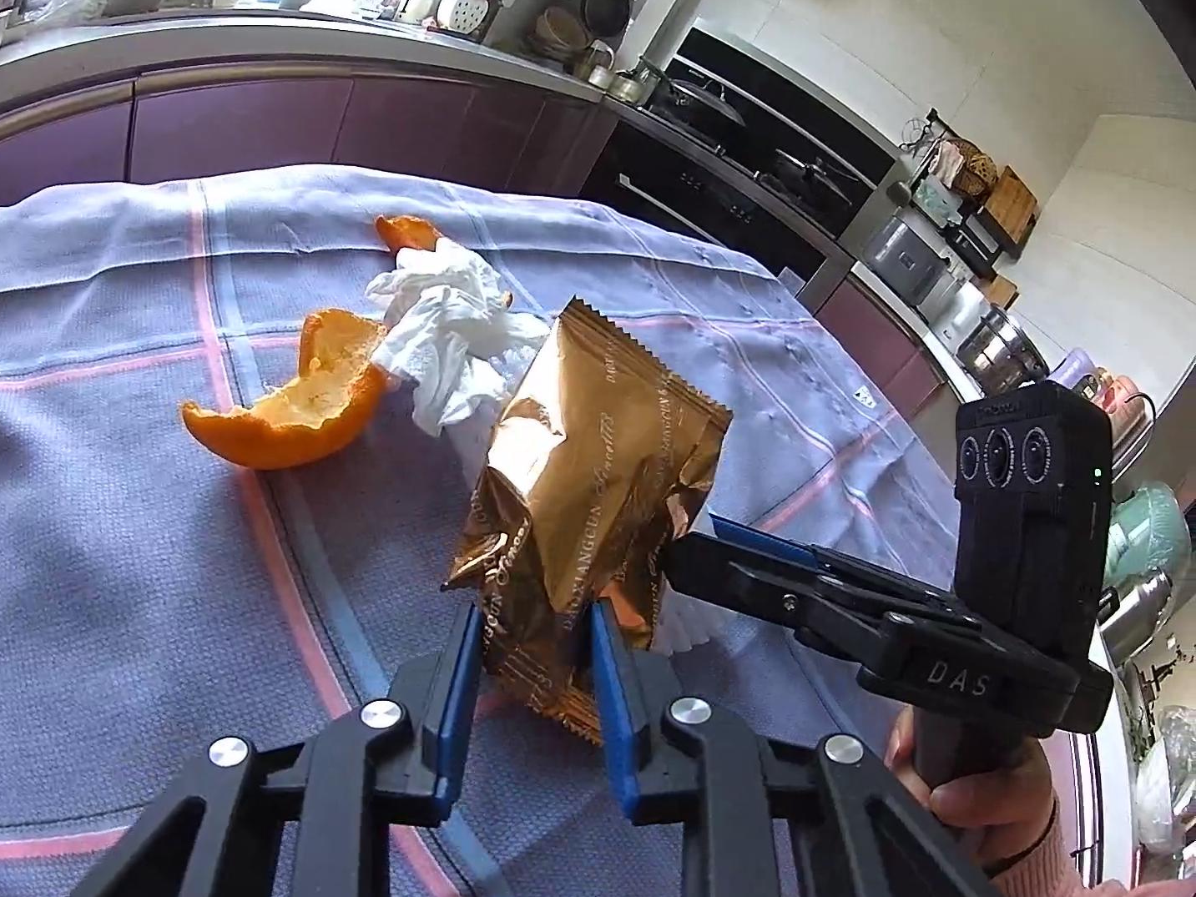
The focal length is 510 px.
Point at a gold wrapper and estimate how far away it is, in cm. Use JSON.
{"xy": [596, 479], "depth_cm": 12.2}
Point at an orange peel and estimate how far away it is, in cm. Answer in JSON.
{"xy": [295, 411], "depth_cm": 13.6}
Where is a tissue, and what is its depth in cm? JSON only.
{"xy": [444, 336], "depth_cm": 15.8}
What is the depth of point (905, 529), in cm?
32.0
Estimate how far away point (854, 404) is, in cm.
42.6
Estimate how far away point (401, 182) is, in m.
0.28
